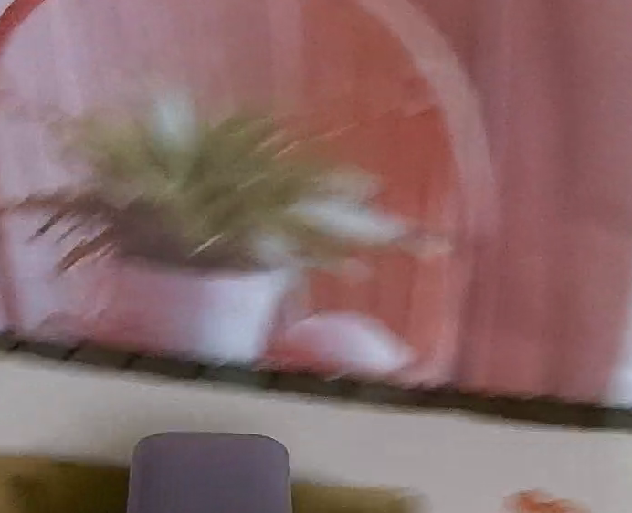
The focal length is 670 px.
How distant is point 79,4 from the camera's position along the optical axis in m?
0.45

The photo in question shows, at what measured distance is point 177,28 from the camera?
0.44m

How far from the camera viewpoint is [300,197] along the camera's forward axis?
47.4 centimetres

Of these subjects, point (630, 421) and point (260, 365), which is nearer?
point (630, 421)

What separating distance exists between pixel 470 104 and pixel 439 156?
0.04 metres

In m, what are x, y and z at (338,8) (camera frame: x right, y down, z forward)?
(0.018, -0.155, 0.408)

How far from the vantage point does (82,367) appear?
21.16 inches

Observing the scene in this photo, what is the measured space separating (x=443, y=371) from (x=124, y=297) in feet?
0.88

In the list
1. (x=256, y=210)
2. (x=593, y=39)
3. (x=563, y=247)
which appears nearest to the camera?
(x=593, y=39)

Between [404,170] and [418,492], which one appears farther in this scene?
[404,170]

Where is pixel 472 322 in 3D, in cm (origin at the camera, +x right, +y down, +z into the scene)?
(11.2, 4.4, 47.8)

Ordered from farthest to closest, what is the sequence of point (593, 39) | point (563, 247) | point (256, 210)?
1. point (256, 210)
2. point (563, 247)
3. point (593, 39)

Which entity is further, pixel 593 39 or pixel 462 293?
pixel 462 293

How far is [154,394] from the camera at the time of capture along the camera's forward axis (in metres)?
0.50

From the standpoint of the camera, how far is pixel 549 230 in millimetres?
432

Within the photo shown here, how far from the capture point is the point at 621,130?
0.39 metres

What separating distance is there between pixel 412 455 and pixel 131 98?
0.31 metres

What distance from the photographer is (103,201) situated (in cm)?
52.1

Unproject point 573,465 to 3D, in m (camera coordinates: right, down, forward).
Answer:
(0.168, 0.126, 0.401)

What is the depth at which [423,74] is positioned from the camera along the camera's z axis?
0.41m

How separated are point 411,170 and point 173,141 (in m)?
0.17

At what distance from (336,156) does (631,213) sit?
0.647ft

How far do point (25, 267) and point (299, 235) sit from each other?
26.3cm
